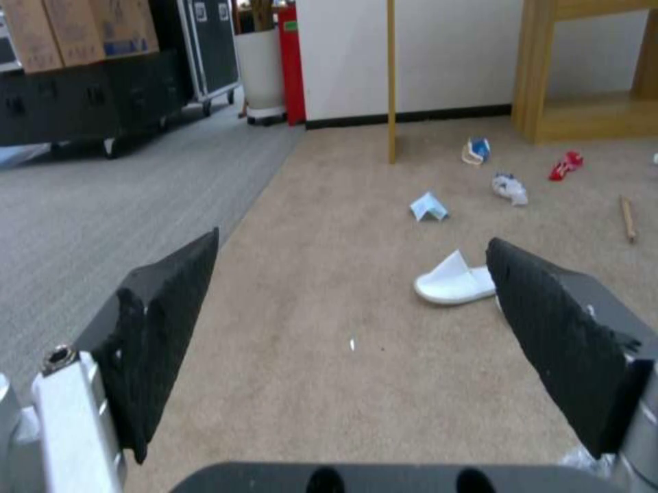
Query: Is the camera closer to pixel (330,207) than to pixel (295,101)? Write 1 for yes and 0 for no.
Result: 1
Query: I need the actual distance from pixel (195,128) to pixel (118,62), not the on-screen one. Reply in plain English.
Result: 2.2 feet or so.
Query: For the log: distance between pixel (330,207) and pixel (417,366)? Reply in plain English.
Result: About 2.2 feet apart.
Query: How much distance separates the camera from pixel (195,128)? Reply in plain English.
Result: I'd estimate 8.5 feet.
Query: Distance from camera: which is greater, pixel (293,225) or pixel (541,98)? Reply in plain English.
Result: Pixel (541,98) is the farther one.
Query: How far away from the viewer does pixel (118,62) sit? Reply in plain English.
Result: It's roughly 6.5 feet from the lens.
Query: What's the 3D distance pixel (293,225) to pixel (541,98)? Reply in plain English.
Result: Approximately 3.8 feet.
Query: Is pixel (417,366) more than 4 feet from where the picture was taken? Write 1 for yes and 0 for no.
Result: 0
